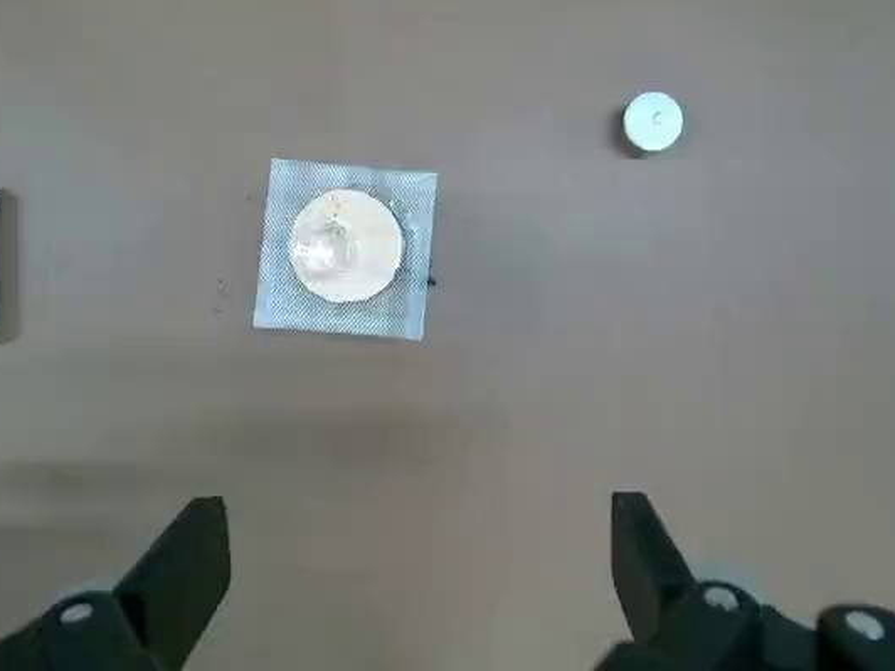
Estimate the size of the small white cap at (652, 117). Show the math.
Actual span ≈ 5.2 cm
Edges: (652, 93), (652, 152)
Apparent span = 152 - 93 = 59 px
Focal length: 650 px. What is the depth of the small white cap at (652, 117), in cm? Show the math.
Distance = focal length × actual span / apparent span = 650 × 5.2 / 59 = 57.3 cm
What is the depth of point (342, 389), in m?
0.616
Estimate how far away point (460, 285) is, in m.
0.616
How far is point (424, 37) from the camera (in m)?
0.615
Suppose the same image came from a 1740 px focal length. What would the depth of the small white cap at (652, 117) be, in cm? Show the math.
Distance = focal length × actual span / apparent span = 1740 × 5.2 / 59 = 153.4 cm
